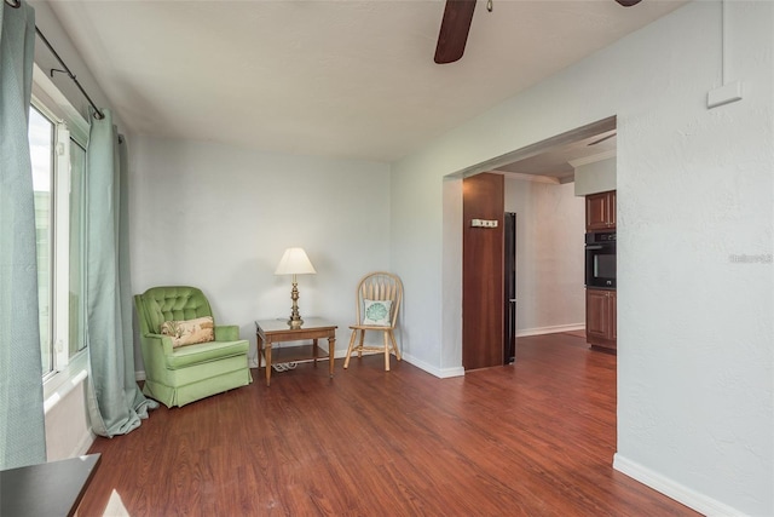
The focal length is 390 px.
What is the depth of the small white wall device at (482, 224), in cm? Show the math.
Edge pixels: (470, 222), (498, 224)
True size ≈ 30.5 cm
Size in pixels = √((498 − 470)² + (224 − 222)²) = 28 px
Depth = focal length × true size ÷ size in pixels = 390 × 30.5 ÷ 28 = 424.8 cm
